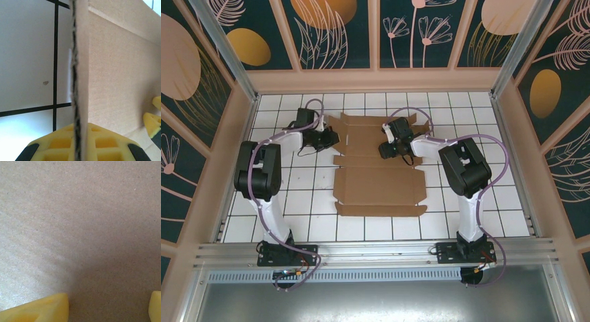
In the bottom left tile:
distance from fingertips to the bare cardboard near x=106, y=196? 60 millimetres.
